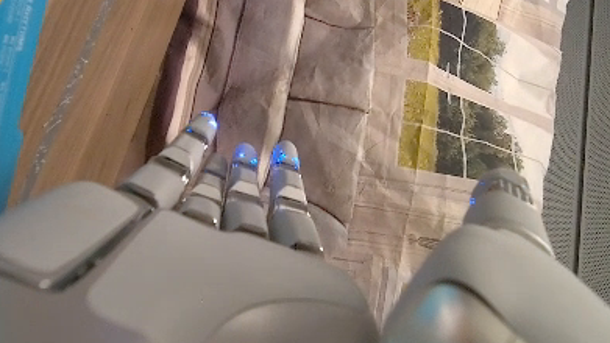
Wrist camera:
Q: between the spot at (109, 114) and the spot at (384, 94) which is further from camera
A: spot at (384, 94)
Q: Please compute the straight-line distance between the spot at (128, 77) and the spot at (581, 240). [inches] Leave out the unit.
A: 64.9
Q: Estimate the distance that separates the spot at (119, 89) and the spot at (109, 114). [inches] Leave out the unit.
A: 1.1
